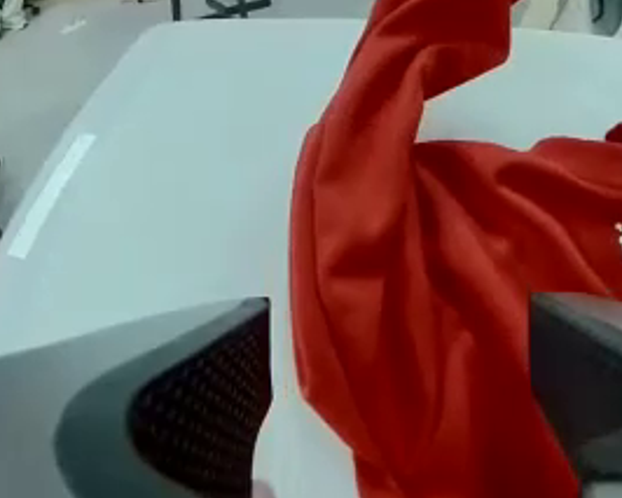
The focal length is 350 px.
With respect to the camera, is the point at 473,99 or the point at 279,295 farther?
the point at 473,99

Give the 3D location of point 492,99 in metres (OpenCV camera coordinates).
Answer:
(0.146, -0.117, 0.243)

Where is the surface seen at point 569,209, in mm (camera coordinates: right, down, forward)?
(130, -12, 151)

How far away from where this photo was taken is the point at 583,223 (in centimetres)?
15.1

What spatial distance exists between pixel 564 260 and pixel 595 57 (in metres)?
0.318

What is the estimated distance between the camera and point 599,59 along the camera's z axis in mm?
270

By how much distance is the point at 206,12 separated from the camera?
200.5cm

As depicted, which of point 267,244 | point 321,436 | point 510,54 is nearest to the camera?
point 321,436

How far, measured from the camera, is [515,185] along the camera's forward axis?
0.511 ft

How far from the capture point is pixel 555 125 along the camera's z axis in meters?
0.223

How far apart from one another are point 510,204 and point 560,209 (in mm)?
30

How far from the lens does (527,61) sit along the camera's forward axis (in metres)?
0.270

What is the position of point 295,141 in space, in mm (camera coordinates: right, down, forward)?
(-12, -71, 235)

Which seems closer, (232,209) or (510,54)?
(232,209)

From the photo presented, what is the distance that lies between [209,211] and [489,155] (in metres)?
0.160

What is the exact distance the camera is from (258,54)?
294 mm

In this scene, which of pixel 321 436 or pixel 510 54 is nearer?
pixel 321 436

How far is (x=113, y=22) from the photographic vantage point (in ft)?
6.703

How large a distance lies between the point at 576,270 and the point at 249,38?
1.098 feet

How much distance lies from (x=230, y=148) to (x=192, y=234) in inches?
2.62

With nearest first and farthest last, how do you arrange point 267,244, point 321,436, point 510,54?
point 321,436 < point 267,244 < point 510,54

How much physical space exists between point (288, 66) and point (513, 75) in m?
0.210

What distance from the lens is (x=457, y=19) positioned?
0.157m
